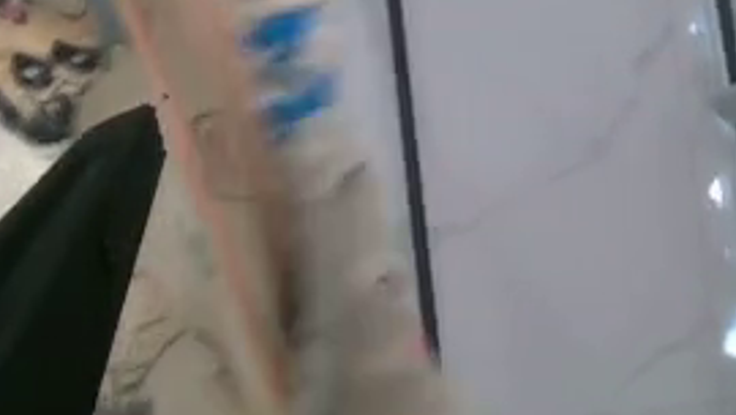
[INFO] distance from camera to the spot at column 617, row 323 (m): 1.32
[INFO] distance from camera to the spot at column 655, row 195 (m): 1.40
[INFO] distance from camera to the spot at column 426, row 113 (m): 1.23
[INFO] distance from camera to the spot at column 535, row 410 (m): 1.24
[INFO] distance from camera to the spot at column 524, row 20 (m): 1.34
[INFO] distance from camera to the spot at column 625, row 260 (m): 1.35
